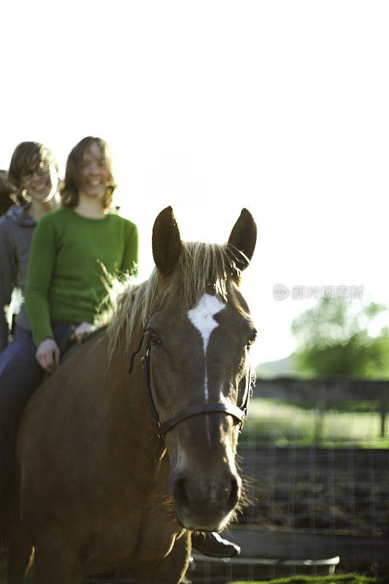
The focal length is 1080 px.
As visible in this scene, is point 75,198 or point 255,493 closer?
point 75,198

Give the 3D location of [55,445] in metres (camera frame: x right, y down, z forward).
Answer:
(-0.69, 0.76, 5.33)

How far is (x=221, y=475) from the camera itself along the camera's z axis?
3400 mm

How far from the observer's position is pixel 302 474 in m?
14.8

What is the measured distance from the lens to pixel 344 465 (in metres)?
14.4

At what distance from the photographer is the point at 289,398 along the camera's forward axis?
1731 centimetres

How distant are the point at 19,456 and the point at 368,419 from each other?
1478 centimetres

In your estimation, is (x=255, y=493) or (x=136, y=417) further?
(x=255, y=493)

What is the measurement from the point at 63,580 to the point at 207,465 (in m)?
1.79

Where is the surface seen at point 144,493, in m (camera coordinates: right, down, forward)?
(-0.22, 0.89, 4.80)

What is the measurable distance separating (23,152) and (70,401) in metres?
2.23

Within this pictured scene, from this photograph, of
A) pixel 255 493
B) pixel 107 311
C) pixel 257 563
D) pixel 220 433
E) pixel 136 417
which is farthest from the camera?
pixel 255 493

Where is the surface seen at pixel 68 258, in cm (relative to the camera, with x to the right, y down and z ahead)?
(-72, -19, 614)

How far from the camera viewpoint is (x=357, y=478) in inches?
576

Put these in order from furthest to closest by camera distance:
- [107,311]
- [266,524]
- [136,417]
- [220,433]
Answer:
[266,524]
[107,311]
[136,417]
[220,433]

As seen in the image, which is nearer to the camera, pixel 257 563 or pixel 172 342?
pixel 172 342

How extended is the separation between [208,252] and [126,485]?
1170 millimetres

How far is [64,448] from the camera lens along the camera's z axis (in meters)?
5.22

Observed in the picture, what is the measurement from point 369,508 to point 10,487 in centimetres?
716

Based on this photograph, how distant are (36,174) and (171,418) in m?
3.58

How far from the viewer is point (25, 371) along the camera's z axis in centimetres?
602

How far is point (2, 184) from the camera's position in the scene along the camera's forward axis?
891 centimetres

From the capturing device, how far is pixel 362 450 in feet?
49.8
